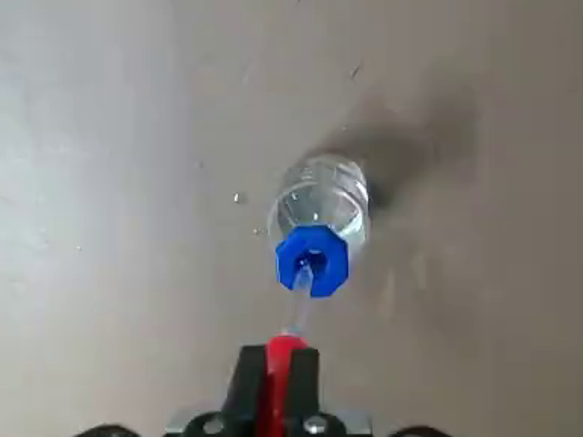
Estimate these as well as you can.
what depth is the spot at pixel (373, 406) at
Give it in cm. 43.8 centimeters
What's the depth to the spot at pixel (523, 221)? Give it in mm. 374 millimeters
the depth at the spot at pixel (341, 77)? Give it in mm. 349 millimeters
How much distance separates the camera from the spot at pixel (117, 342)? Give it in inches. 17.2 inches
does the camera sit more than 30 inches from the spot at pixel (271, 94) no
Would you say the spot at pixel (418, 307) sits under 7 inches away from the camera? no
